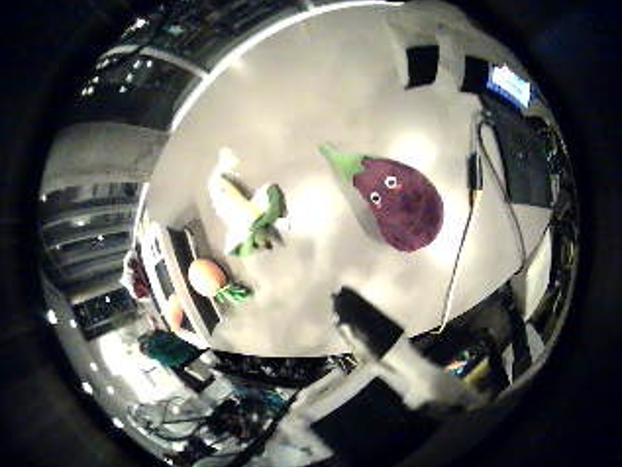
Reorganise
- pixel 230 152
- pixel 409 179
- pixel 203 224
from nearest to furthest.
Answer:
pixel 409 179
pixel 230 152
pixel 203 224

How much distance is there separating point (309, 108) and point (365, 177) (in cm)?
19.9

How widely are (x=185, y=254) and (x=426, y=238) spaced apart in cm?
51.9

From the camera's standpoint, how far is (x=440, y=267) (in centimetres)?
20.2

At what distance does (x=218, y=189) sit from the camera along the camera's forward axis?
0.261m

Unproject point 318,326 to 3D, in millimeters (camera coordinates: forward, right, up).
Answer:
(290, 18, -203)

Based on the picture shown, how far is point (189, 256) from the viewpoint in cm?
34.1

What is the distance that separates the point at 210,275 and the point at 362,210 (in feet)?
1.157

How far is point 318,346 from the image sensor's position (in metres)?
0.299

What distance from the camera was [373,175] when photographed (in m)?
0.160

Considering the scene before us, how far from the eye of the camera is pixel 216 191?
0.262m

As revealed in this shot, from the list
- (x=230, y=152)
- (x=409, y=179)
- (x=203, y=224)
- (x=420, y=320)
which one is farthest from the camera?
(x=203, y=224)

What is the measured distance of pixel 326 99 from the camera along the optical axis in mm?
219

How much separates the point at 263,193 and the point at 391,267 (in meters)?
0.266

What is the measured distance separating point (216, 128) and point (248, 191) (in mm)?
236

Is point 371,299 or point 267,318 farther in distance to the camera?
point 267,318

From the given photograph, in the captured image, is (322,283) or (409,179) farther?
(322,283)

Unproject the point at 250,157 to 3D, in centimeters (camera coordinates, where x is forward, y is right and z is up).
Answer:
(28.6, -13.3, 16.5)

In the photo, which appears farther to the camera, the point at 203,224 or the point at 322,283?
the point at 203,224

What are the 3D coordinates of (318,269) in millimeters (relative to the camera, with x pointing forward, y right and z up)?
(273, 15, -68)

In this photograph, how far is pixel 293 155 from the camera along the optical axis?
25.7 centimetres

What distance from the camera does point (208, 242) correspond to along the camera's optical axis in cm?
36.4

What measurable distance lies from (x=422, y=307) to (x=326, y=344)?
0.725 ft
